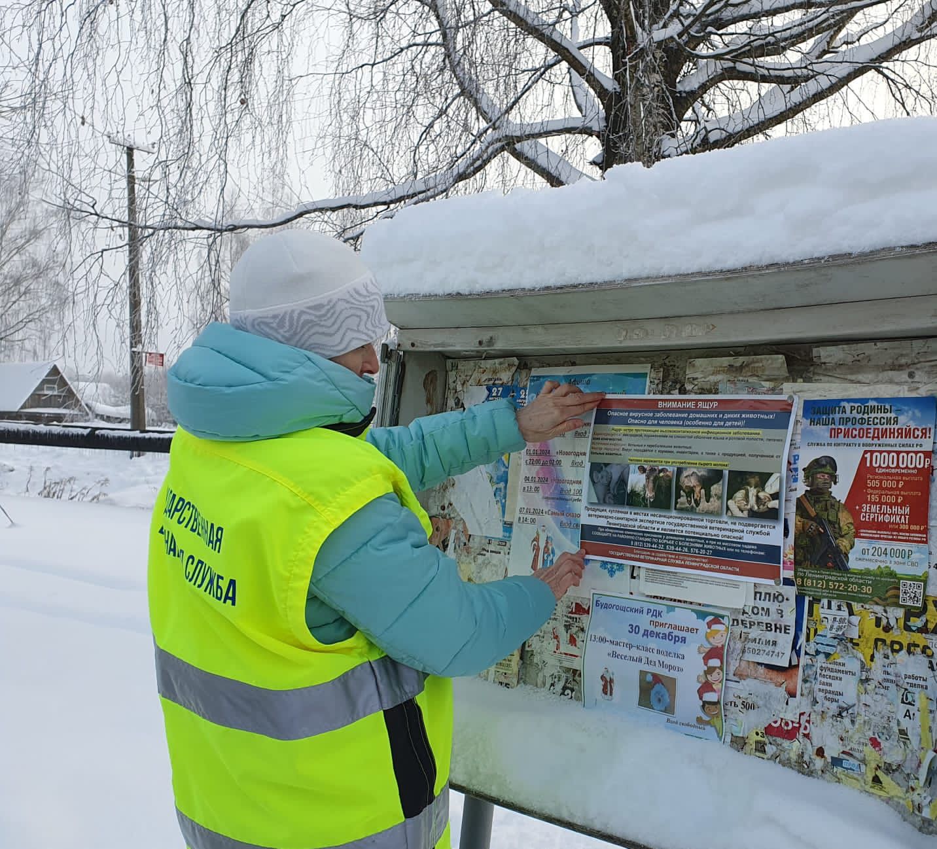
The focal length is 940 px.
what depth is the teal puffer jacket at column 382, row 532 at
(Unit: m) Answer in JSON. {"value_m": 1.31}
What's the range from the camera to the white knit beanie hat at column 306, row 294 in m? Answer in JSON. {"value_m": 1.43}
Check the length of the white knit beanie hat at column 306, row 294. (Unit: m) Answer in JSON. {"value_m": 0.25}
